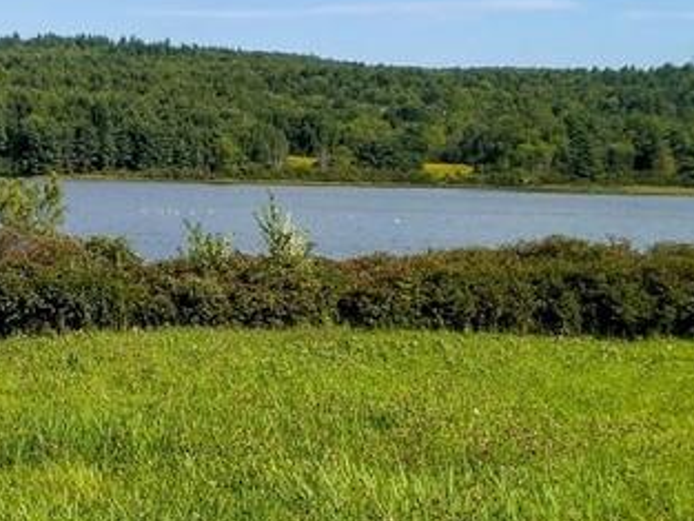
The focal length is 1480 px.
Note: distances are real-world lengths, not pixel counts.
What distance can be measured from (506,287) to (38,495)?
1710 cm

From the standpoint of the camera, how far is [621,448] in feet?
42.9

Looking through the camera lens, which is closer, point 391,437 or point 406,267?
point 391,437

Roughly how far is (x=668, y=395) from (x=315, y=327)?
1016 cm

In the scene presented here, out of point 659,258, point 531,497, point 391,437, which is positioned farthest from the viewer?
point 659,258

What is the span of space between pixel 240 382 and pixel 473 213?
179 ft

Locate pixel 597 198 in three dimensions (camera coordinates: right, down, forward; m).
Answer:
(12.78, -3.20, 81.77)

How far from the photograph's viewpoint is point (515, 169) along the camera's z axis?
80225 mm

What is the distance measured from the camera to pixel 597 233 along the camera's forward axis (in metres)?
55.8

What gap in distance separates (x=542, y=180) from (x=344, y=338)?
57145mm

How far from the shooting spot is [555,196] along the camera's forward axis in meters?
80.9

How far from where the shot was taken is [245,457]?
38.5ft

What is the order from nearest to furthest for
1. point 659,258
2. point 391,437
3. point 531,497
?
point 531,497, point 391,437, point 659,258

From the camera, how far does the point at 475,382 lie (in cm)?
1790

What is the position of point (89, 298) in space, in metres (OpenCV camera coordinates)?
(-4.69, 0.69, 26.92)

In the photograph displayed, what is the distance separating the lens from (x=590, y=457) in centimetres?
1245

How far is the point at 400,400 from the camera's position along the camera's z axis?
50.8ft

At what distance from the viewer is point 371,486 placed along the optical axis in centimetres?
1057

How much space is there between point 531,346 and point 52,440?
39.1ft

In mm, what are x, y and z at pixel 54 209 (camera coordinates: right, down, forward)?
(-8790, -1563, 44208)

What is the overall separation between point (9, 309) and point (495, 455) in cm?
1671

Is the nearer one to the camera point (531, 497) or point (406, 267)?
point (531, 497)

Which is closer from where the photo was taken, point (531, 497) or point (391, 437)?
point (531, 497)
